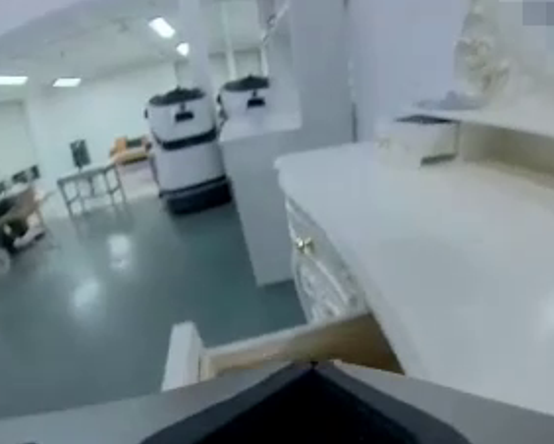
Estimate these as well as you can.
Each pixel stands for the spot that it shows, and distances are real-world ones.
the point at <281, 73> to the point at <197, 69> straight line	1.589 metres
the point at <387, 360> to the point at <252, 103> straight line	2.478 metres
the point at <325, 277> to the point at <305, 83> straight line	0.953 metres
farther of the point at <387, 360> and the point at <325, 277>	the point at <325, 277>
